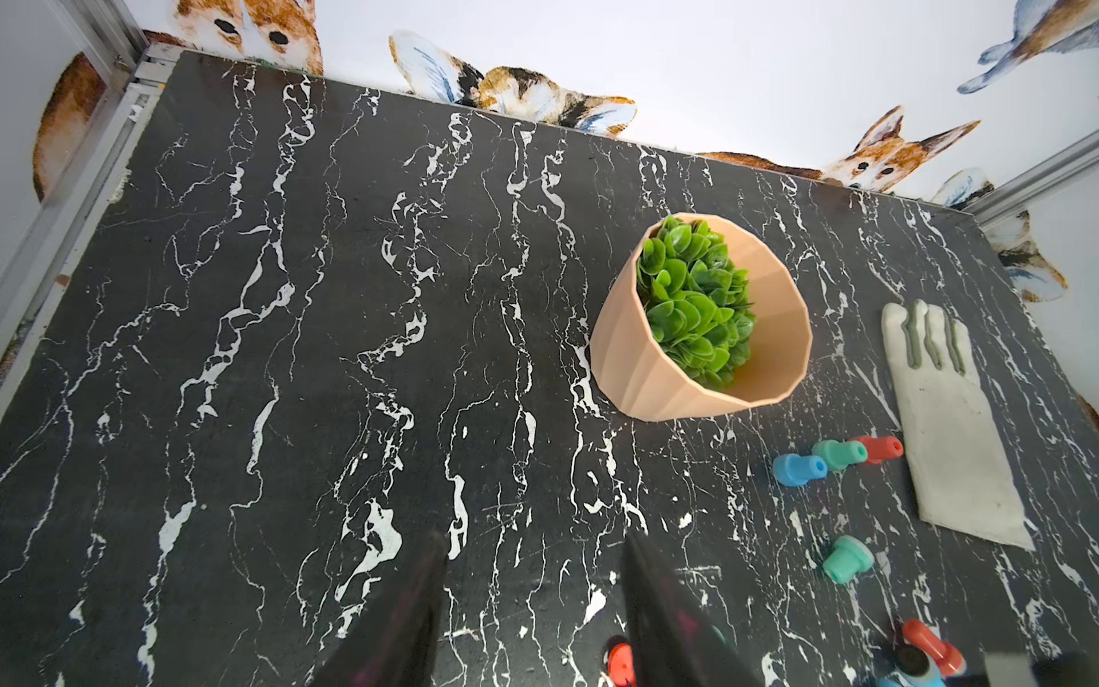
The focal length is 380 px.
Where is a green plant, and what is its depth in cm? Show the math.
Position in the image: (692, 289)
Edge pixels: (653, 237), (742, 364)
Span in pixels = √((742 − 653)² + (364 − 237)²) = 155 px
Real span ≈ 10.2 cm
Distance from the camera = focal length × real span / span in pixels = 380 × 10.2 / 155 = 25.0 cm
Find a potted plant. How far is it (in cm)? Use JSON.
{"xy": [704, 335], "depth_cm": 25.3}
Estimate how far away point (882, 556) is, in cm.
34.7
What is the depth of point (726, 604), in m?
0.299
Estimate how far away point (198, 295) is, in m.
0.291
